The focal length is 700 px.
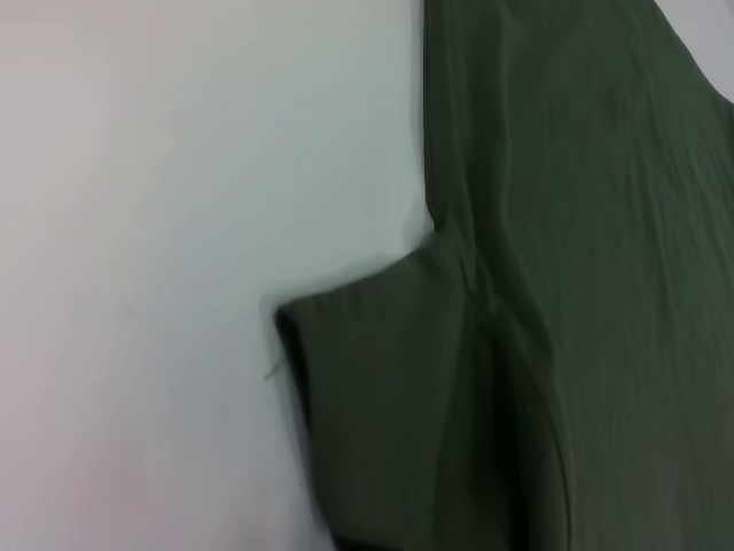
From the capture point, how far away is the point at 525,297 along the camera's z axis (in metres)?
0.308

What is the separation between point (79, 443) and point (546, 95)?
1.127ft

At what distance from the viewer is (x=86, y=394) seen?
0.160 meters

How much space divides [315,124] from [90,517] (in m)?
0.150

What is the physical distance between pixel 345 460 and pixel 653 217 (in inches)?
14.12

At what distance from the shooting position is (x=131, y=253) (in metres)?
0.179

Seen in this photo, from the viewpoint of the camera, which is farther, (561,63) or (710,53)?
(710,53)

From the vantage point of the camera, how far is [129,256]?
178mm

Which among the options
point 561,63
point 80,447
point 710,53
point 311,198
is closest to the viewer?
point 80,447

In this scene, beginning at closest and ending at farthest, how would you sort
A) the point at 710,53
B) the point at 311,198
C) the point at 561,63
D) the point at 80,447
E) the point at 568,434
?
the point at 80,447 < the point at 311,198 < the point at 568,434 < the point at 561,63 < the point at 710,53

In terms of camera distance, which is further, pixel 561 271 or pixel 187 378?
pixel 561 271

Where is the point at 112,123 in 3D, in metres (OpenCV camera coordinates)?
(-0.065, -0.041, 0.187)

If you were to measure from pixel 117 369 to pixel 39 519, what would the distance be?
0.037 meters

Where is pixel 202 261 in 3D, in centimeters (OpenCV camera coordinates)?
(-4.4, -0.5, 19.5)

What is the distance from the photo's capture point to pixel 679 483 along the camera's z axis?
388 millimetres

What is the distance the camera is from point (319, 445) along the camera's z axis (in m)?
0.208

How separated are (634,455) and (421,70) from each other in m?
0.218

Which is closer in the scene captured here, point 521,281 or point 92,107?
point 92,107

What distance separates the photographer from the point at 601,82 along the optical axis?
0.495 metres

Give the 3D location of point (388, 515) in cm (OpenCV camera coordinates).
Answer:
(0.9, 7.5, 22.1)

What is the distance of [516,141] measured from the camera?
0.364 m

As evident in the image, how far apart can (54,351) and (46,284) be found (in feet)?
0.052

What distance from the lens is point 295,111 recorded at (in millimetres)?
243
